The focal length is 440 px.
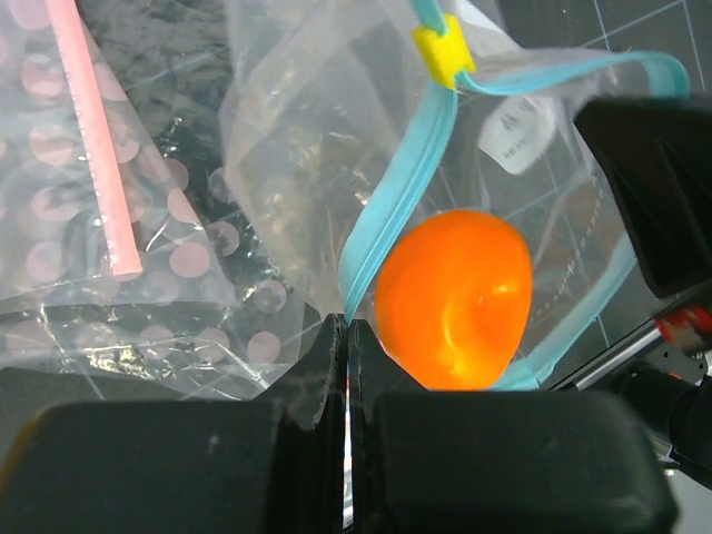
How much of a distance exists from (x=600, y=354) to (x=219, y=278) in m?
0.390

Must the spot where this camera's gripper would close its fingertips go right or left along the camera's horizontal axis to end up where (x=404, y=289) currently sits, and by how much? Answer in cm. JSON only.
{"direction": "right", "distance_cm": 2.4}

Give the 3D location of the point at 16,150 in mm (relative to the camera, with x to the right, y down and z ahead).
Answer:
(-217, -75, 274)

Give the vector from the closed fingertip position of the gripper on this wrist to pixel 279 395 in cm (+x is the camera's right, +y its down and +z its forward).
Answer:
(-1.1, 0.5, -7.0)

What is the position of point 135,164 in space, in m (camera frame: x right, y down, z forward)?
(-0.148, -0.070, 0.290)

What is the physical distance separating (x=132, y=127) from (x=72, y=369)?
17.5 centimetres

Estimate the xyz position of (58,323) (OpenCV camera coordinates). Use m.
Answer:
(-0.206, 0.037, 0.298)

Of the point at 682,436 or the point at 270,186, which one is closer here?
the point at 270,186

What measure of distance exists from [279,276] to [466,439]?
1.046ft

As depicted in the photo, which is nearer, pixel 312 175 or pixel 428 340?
pixel 428 340

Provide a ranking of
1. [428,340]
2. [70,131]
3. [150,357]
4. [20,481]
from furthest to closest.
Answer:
1. [150,357]
2. [70,131]
3. [428,340]
4. [20,481]

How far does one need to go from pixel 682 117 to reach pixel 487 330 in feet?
0.345

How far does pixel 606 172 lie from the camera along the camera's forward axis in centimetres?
16.7

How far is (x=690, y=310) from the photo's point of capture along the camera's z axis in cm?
12.8

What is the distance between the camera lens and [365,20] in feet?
1.080

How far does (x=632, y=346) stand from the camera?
0.453 meters

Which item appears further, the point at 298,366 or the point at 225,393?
the point at 225,393

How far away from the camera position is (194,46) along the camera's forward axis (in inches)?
12.03

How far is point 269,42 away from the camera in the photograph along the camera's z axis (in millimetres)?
318

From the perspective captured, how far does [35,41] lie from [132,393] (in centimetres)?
24.2

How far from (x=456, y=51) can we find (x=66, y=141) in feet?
0.850

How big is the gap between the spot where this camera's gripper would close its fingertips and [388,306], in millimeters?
43

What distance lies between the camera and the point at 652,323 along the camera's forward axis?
464mm

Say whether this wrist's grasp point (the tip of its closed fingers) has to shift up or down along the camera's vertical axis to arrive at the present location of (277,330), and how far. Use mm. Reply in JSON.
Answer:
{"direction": "down", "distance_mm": 31}

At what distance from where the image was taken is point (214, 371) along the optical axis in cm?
33.6

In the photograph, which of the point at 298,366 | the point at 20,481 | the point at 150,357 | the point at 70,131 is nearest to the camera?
the point at 20,481

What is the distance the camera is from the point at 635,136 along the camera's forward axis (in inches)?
5.98
